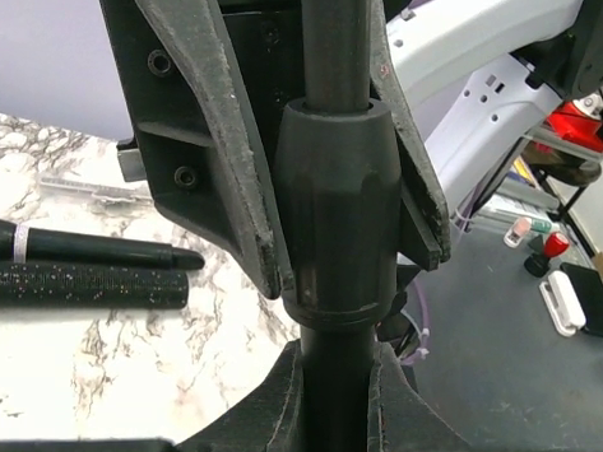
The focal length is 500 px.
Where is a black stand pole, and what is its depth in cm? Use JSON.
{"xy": [337, 157], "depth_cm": 8.4}
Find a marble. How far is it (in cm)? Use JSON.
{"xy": [38, 374], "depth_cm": 42.0}
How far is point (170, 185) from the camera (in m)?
0.139
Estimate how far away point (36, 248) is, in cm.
46.1
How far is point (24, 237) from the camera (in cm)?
45.9
